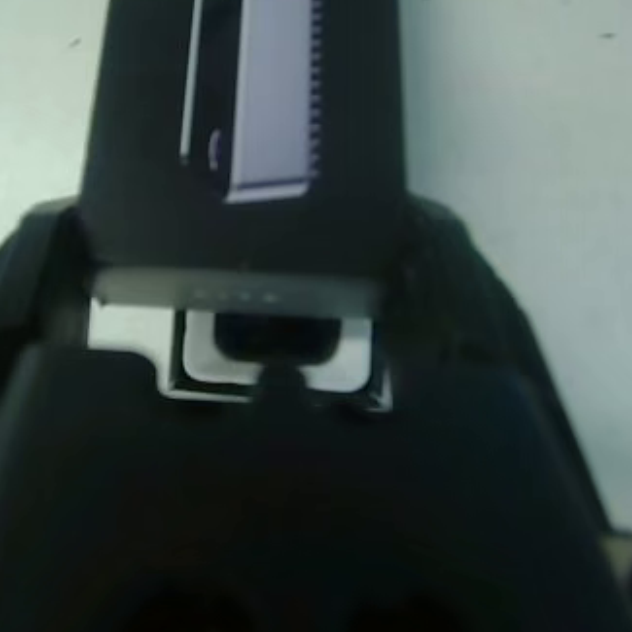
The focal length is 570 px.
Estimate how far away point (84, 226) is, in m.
0.10
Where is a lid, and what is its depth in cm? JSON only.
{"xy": [247, 18], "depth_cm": 10.3}
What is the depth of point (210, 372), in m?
0.12
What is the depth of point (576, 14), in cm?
15.8
